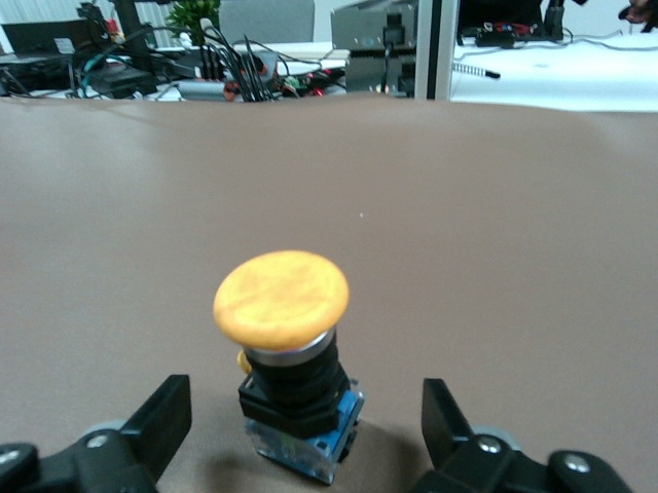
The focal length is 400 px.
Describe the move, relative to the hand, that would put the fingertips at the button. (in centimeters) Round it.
0cm left, 5cm up, 6cm back

